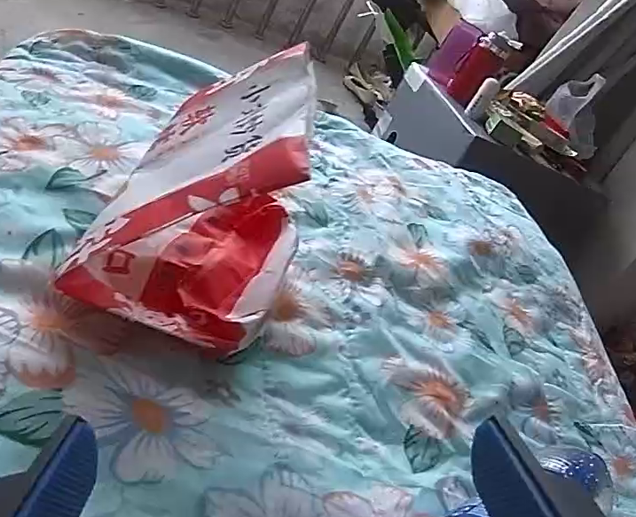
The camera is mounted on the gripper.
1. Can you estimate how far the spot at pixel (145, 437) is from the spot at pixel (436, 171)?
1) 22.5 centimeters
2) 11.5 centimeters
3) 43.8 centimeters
3)
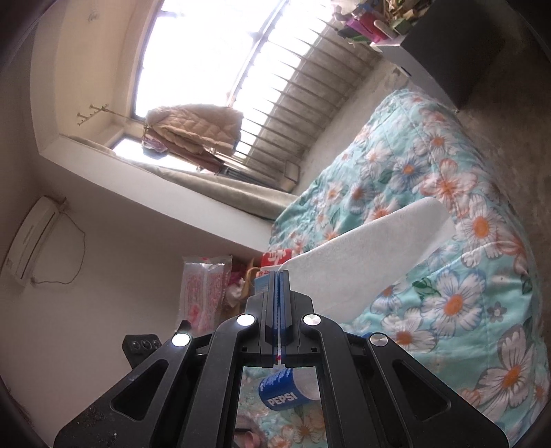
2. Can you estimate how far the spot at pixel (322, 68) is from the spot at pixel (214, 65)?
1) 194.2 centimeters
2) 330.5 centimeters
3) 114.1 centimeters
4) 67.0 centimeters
3)
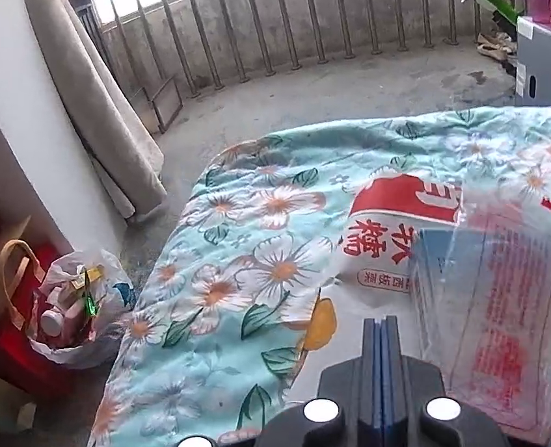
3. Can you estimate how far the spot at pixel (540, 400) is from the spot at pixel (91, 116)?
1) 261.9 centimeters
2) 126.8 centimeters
2)
